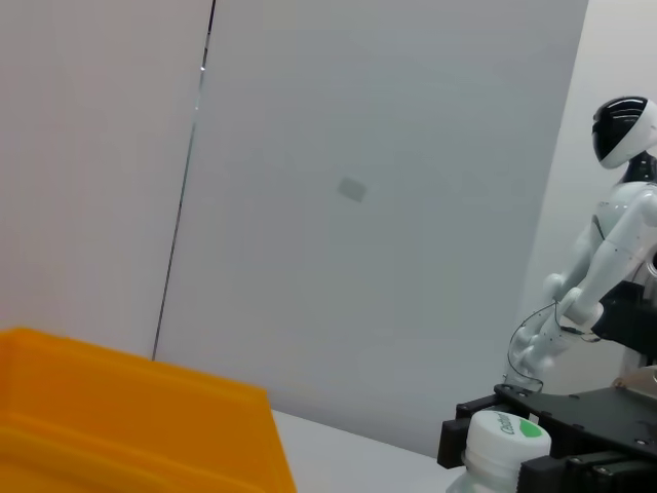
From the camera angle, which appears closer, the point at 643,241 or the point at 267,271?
the point at 267,271

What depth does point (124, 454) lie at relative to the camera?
425 mm

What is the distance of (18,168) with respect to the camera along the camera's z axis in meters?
0.473

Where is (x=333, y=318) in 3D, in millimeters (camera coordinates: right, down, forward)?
(13, 79, 708)

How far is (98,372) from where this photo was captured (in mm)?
428

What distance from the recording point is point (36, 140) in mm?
485

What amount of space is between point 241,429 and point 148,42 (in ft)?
1.283

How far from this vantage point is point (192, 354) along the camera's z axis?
749 millimetres

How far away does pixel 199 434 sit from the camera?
41.3cm

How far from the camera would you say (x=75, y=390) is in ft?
1.412

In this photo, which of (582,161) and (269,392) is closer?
(269,392)

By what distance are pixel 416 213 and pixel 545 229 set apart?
65.55 inches

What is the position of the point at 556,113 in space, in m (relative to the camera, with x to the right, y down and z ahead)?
(0.243, -0.141, 0.652)

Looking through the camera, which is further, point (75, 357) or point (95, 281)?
point (95, 281)

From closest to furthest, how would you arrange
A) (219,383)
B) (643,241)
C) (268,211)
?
1. (219,383)
2. (268,211)
3. (643,241)

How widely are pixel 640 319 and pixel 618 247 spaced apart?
0.817 ft

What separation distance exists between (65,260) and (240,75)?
294 millimetres

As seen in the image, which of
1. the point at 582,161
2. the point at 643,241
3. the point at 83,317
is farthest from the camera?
the point at 582,161

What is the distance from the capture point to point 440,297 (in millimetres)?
681

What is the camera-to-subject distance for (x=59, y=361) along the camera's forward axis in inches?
17.05

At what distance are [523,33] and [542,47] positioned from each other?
0.082ft

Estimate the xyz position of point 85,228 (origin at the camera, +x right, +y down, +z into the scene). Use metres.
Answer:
(-0.213, -0.019, 0.570)

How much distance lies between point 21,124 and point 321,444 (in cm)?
40.6
